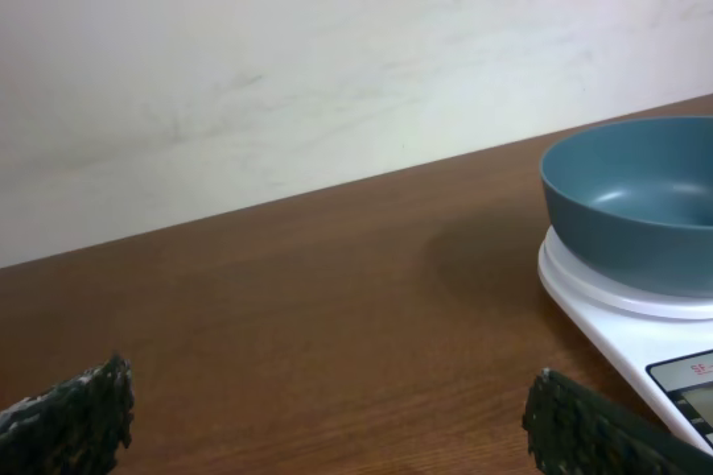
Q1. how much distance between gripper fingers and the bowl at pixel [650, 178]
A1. 0.372 meters

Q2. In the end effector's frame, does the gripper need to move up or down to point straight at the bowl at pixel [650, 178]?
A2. down

